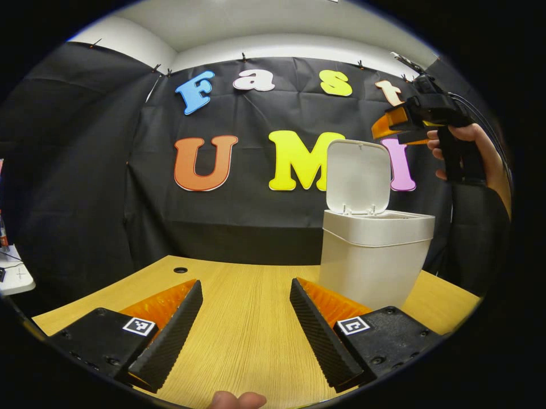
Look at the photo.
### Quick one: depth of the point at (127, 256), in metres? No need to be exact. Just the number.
0.58

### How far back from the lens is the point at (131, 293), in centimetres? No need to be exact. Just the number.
30

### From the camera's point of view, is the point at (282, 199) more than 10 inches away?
Yes.

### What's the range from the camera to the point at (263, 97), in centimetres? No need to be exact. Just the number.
71

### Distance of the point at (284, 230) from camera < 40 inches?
Yes.

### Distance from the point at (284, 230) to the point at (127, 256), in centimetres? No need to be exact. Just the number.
70

